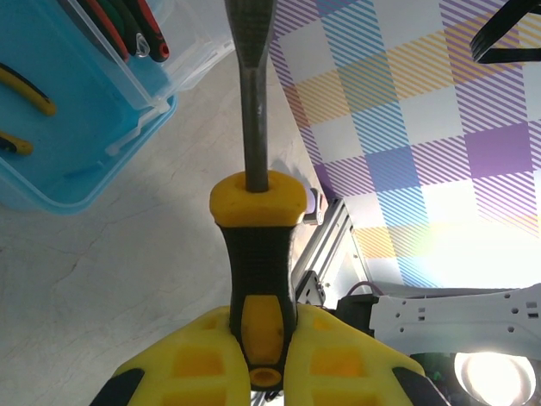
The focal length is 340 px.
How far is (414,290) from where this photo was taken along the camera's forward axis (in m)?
0.80

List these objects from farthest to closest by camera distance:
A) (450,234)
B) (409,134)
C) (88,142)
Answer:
(450,234) → (409,134) → (88,142)

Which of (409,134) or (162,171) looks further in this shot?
(409,134)

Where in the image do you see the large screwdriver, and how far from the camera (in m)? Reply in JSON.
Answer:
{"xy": [256, 253], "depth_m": 0.067}

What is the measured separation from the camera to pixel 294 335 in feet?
0.25

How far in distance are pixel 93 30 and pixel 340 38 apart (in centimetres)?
47.0

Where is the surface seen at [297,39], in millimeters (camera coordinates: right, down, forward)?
(49, -297, 611)

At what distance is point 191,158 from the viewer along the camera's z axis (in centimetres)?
39.8

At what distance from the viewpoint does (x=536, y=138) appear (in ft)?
1.75

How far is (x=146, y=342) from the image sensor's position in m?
0.32

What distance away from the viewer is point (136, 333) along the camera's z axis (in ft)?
1.04

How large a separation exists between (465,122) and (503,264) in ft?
1.01

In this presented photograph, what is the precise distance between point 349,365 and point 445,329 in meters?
0.35

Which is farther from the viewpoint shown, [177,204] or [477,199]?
[477,199]

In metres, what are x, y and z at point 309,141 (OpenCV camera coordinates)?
(0.082, -0.129, 0.713)

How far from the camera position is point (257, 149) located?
62 millimetres

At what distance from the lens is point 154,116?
257 mm

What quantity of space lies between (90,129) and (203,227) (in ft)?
0.53
